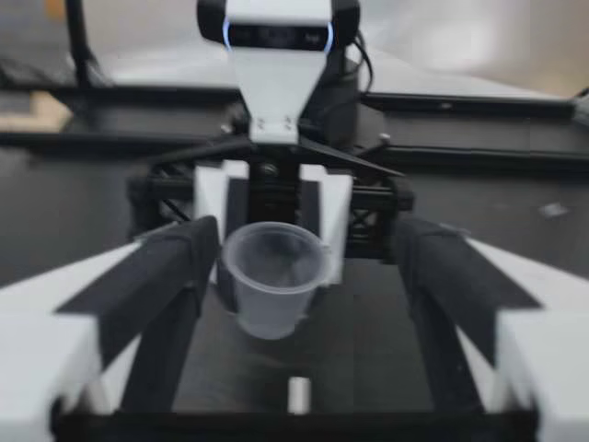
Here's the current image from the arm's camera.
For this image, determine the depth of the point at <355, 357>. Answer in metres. 0.434
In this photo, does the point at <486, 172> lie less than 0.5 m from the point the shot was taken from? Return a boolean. false
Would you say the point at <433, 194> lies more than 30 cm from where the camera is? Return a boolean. true
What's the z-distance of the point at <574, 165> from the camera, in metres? 0.707
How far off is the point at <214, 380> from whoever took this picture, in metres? 0.407
